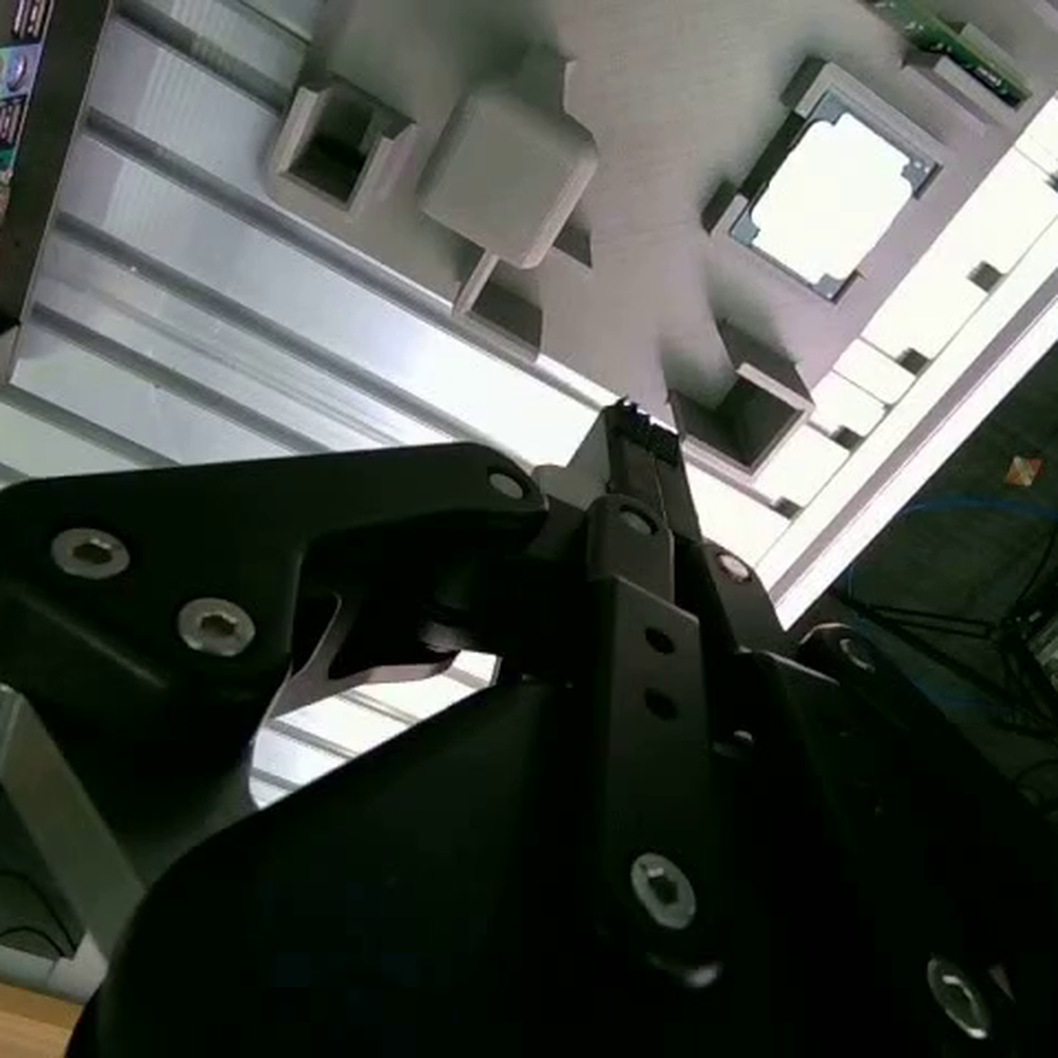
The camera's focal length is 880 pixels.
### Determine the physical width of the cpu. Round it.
0.04 m

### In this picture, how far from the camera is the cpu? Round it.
0.29 m

